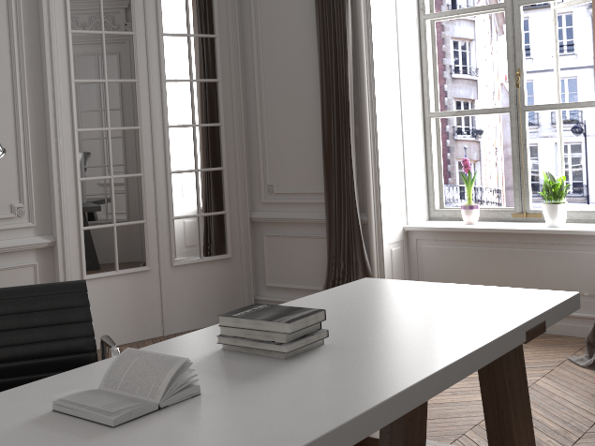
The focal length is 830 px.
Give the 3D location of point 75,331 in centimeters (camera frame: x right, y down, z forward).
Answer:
(-74, 36, 275)

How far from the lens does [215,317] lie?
626 centimetres

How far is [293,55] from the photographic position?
20.0ft

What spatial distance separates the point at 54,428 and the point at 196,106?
14.5ft

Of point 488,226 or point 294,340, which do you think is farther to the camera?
point 488,226

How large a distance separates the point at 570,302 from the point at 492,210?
3.08 m

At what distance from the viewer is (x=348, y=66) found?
18.7 ft

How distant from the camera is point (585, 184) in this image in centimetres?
848

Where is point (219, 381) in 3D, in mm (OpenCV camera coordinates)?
(-201, 408, 2162)

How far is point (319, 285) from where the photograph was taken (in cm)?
618

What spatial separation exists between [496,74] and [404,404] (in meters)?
7.24

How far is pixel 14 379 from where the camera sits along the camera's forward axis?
8.85 feet

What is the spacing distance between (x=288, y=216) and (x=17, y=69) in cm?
222

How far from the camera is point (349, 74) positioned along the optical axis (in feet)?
18.7

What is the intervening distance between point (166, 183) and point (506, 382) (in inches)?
144

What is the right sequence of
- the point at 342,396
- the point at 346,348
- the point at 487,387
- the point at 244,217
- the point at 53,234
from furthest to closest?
the point at 244,217
the point at 53,234
the point at 487,387
the point at 346,348
the point at 342,396

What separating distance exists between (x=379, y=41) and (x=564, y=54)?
11.3ft

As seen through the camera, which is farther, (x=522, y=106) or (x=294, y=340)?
(x=522, y=106)

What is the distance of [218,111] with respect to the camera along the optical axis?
20.3 feet

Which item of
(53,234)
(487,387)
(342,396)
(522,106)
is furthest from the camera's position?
(522,106)

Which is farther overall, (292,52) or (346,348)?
(292,52)

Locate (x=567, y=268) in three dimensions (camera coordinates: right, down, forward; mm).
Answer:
(1728, 285, 5464)

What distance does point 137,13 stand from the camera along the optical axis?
572 centimetres
